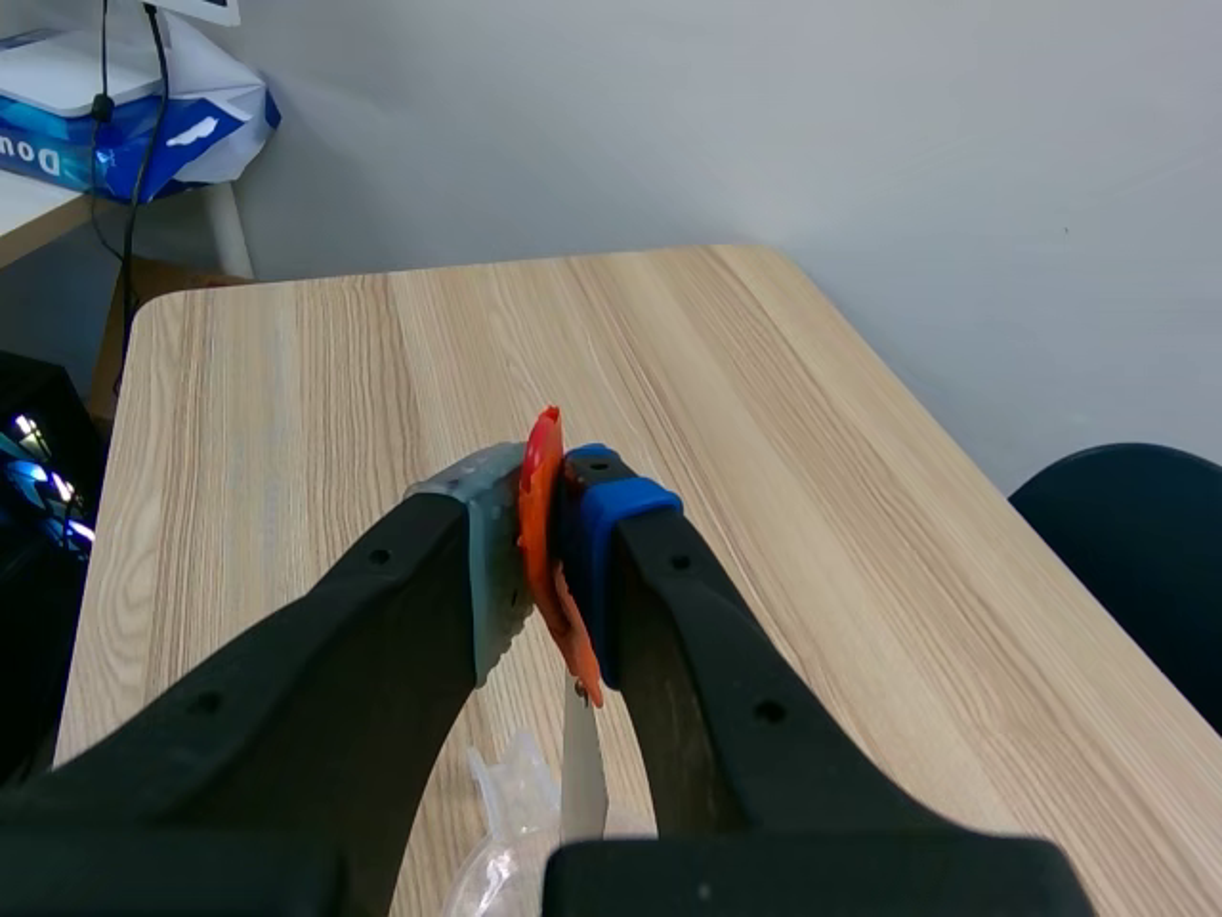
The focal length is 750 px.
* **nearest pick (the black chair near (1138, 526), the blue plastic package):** The black chair.
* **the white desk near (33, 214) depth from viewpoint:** 27 inches.
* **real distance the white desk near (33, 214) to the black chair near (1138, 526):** 37 inches.
